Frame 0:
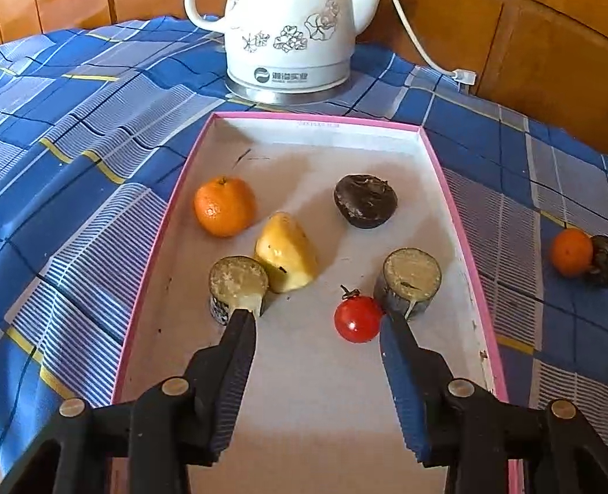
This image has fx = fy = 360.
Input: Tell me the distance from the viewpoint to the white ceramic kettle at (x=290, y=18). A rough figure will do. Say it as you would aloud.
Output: Twenty-nine centimetres
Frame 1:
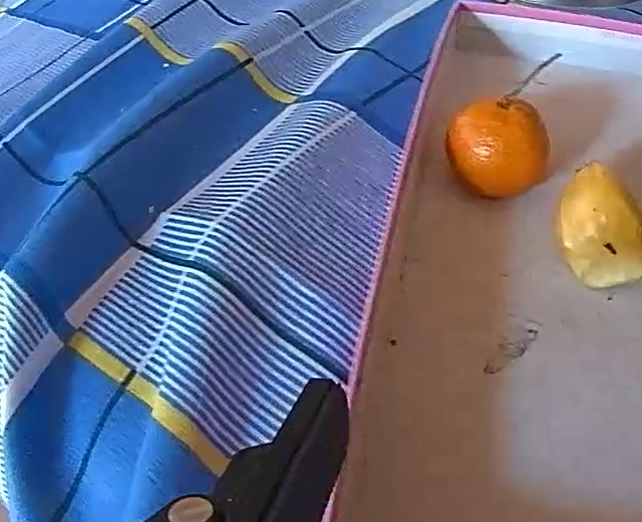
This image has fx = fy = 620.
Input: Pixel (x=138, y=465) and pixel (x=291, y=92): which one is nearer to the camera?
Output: Pixel (x=138, y=465)
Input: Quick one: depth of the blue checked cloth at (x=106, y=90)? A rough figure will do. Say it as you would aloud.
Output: Thirty-one centimetres
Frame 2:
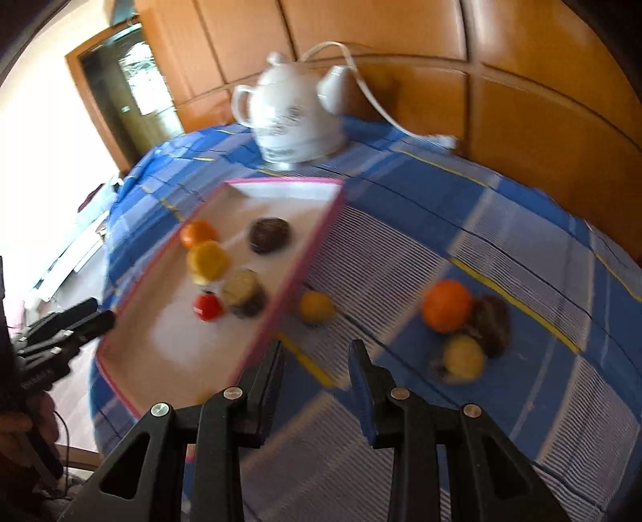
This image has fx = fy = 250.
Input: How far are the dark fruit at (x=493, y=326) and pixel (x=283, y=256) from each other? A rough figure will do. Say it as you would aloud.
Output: Nineteen centimetres
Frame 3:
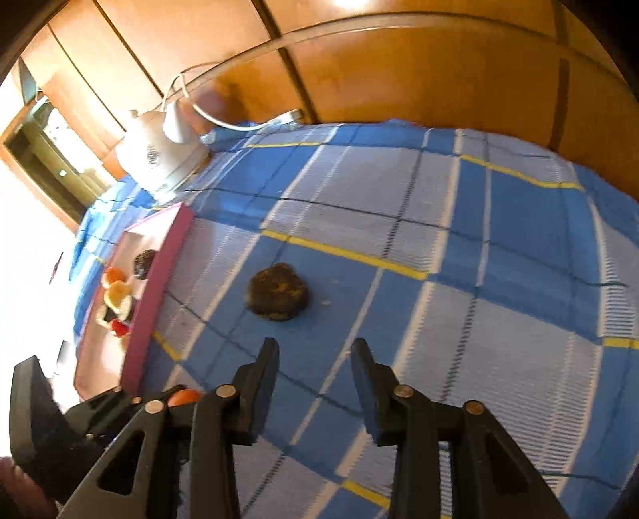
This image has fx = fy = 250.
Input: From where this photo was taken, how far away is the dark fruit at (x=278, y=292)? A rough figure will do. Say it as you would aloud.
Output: Seventeen centimetres
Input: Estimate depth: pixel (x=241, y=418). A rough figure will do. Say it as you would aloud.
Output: Seven centimetres
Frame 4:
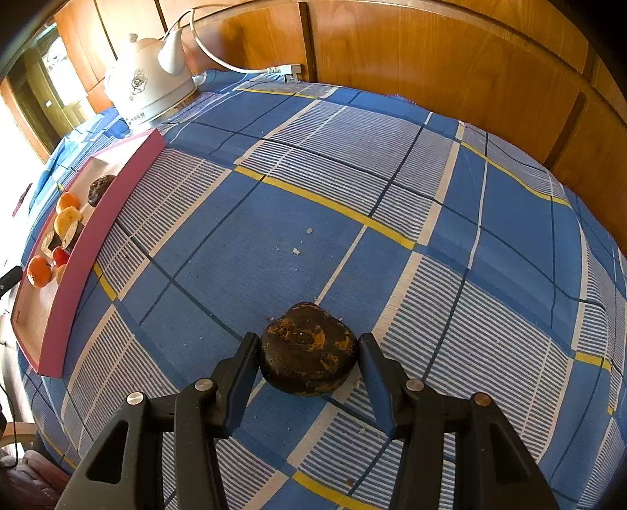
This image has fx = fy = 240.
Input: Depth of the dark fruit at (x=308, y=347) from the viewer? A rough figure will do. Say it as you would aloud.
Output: Eleven centimetres
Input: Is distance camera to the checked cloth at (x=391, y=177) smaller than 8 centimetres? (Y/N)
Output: N
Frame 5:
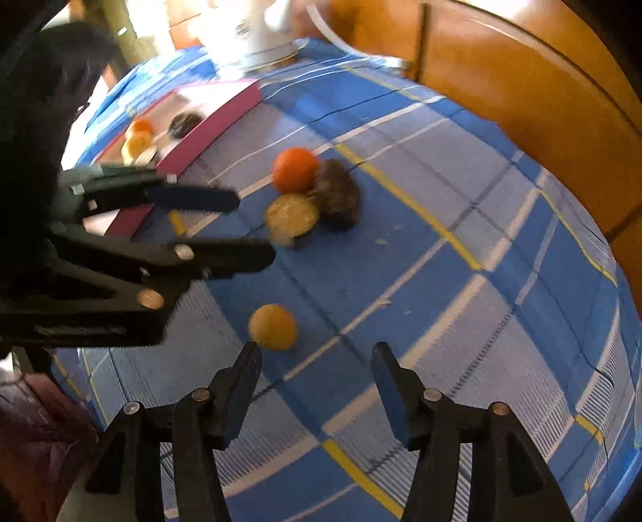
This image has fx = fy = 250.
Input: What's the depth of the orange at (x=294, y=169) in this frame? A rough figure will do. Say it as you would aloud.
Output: Sixteen centimetres
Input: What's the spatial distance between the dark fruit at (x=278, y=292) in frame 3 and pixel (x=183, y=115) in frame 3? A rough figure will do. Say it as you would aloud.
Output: Thirty-seven centimetres
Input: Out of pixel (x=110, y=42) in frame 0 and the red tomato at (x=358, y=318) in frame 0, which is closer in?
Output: The red tomato at (x=358, y=318) in frame 0
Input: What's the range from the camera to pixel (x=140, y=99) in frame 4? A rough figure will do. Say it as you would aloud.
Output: Twenty-three centimetres
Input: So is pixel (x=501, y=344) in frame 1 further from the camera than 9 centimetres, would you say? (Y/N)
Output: Y
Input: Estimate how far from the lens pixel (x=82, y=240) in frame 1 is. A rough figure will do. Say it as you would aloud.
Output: Twenty-three centimetres
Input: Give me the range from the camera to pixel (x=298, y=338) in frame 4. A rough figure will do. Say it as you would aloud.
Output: Eleven centimetres
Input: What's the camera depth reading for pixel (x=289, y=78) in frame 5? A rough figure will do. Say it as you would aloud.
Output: Twenty-seven centimetres
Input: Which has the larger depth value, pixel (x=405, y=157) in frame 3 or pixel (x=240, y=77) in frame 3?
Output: Pixel (x=240, y=77) in frame 3
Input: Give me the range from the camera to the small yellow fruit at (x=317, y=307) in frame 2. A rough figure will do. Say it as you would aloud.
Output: Eighteen centimetres
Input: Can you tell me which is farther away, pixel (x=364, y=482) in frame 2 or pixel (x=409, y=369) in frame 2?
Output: Pixel (x=409, y=369) in frame 2
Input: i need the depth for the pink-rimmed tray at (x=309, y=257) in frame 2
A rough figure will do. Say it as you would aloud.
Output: Twenty-one centimetres
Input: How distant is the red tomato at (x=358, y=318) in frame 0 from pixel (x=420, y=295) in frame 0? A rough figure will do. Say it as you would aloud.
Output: Four centimetres
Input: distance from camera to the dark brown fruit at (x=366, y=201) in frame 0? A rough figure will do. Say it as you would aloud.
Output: Twenty-four centimetres
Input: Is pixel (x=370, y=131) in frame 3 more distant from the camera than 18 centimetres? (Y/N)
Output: Y
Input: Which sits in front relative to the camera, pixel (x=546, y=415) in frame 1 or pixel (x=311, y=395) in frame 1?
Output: Pixel (x=311, y=395) in frame 1
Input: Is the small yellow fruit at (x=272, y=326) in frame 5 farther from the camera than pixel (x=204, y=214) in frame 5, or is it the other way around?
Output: Pixel (x=204, y=214) in frame 5
